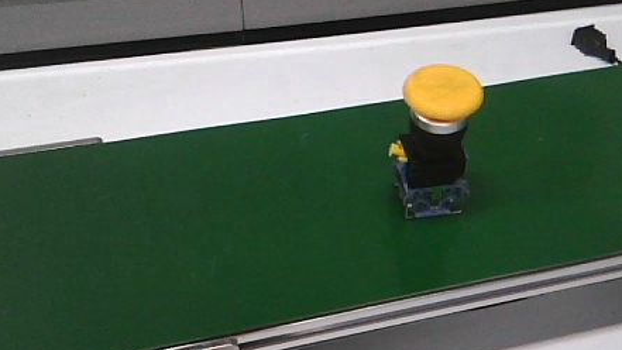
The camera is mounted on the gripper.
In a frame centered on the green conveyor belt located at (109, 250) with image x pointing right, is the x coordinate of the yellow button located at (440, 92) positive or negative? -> Positive
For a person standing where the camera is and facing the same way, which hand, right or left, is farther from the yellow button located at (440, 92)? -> Left
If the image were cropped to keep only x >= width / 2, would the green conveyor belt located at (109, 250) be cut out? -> Yes
